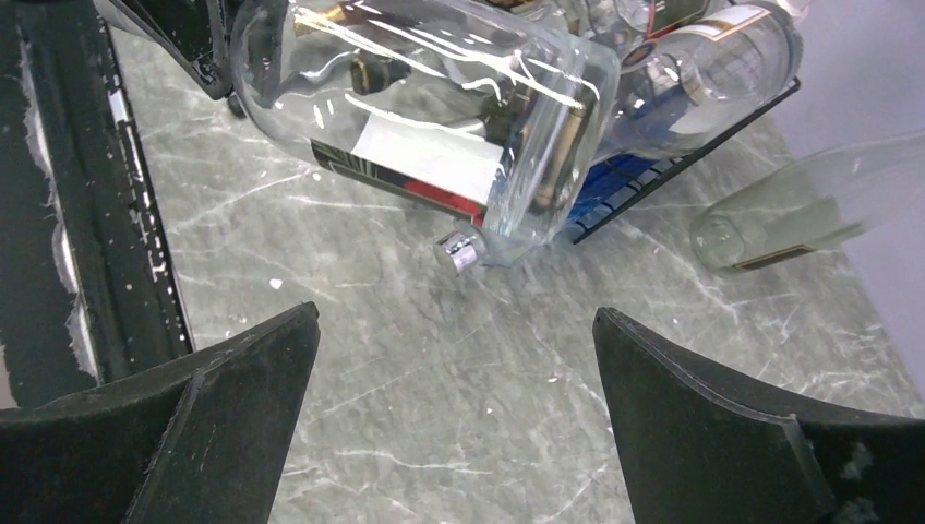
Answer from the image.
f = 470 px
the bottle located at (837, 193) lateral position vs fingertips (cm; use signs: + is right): +30.0
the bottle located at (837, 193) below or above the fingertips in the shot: above
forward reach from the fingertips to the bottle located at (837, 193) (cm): 20.4
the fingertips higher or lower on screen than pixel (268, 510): higher
